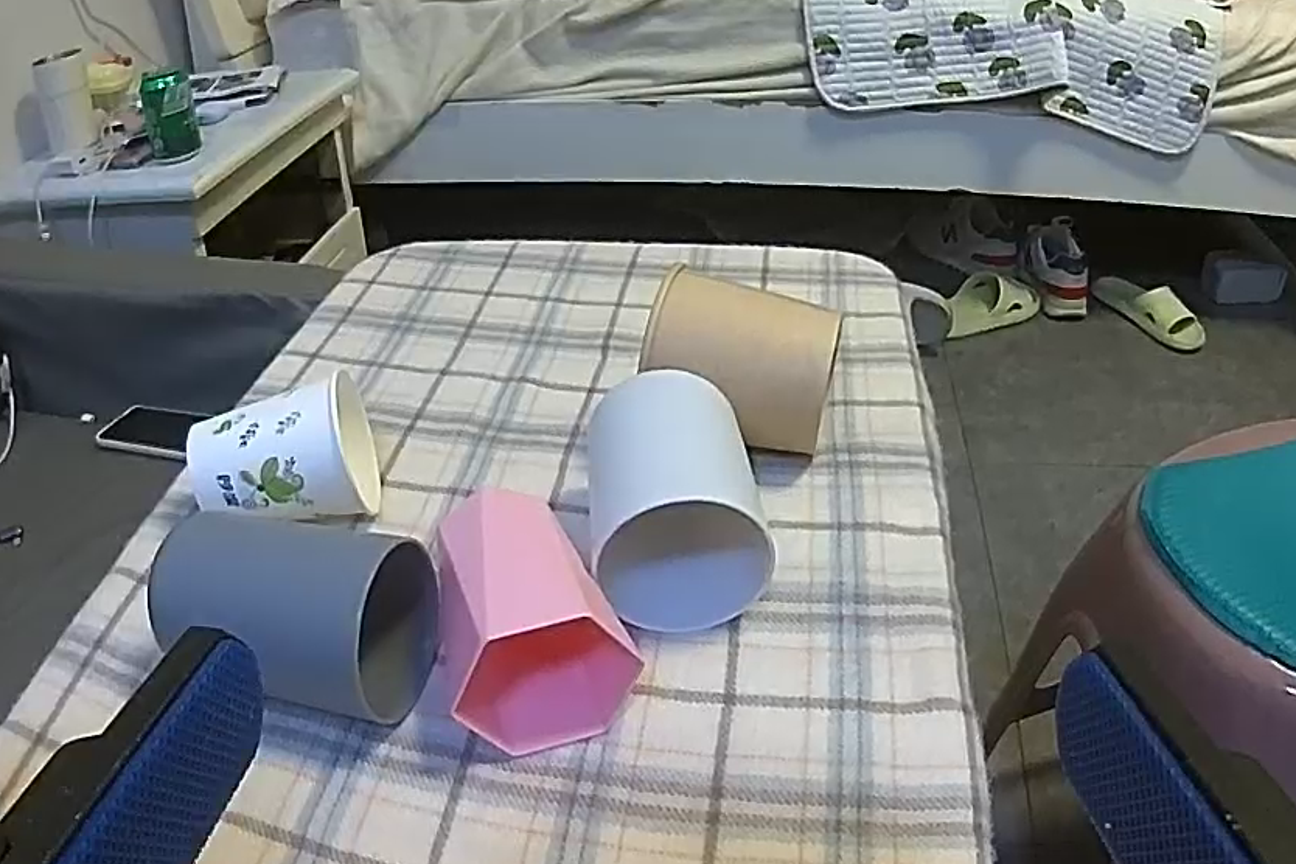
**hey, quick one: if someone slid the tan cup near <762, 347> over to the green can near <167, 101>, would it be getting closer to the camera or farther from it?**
farther

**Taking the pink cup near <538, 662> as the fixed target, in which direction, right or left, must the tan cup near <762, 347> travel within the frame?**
left

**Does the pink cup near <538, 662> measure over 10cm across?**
no

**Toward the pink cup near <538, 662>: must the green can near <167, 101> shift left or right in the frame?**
right

